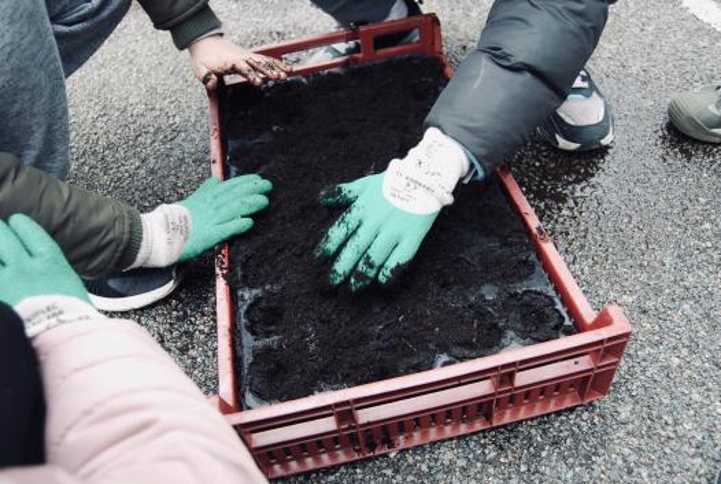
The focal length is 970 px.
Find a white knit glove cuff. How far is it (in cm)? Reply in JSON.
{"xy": [426, 174], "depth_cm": 114.4}
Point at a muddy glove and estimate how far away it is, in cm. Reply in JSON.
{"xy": [391, 211], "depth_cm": 115.1}
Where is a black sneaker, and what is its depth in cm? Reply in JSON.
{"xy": [132, 288], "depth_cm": 130.5}
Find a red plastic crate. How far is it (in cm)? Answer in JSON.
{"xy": [432, 388], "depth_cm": 103.1}
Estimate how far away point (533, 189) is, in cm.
139.7
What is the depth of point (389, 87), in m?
1.449
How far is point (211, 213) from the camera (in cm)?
127.5
